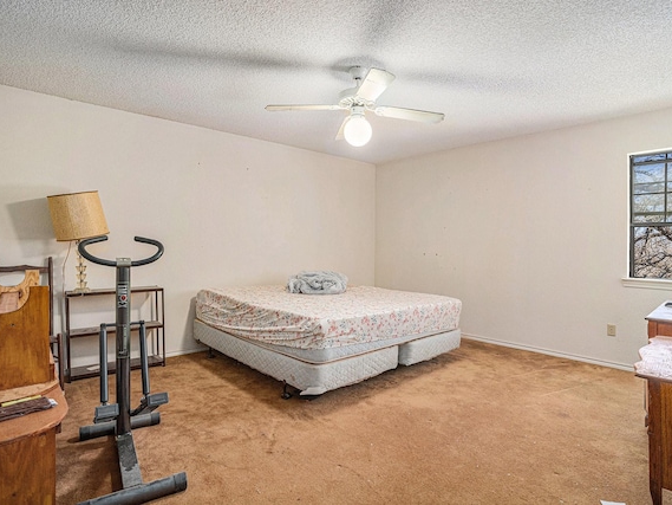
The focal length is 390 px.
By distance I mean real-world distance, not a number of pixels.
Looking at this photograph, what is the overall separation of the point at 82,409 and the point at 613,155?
15.8ft

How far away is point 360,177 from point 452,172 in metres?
1.38

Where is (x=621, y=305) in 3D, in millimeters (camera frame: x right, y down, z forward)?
(2646, 492, 3561)

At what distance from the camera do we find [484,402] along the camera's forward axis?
2.77 metres

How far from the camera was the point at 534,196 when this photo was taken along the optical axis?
13.6ft

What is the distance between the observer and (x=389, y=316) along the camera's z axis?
120 inches

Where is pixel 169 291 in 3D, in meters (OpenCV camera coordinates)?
(-1.67, 0.39, 3.99)

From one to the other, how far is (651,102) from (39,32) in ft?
14.5

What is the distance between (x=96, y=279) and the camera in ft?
11.7

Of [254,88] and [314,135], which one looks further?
[314,135]

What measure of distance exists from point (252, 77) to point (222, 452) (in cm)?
248

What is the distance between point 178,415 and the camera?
2.59 m

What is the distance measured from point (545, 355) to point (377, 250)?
8.77 ft

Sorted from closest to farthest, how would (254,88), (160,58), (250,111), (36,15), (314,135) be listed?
(36,15) → (160,58) → (254,88) → (250,111) → (314,135)

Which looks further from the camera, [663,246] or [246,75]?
[663,246]

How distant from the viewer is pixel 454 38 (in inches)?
90.0

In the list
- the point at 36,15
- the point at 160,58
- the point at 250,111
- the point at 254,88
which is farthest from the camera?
the point at 250,111

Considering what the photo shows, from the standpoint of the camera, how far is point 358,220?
5.68 m

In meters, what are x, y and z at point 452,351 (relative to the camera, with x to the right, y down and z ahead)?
(1.24, 1.05, 4.12)

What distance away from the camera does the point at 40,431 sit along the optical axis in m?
1.31

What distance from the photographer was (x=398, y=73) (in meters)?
2.78

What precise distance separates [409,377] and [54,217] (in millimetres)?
3078
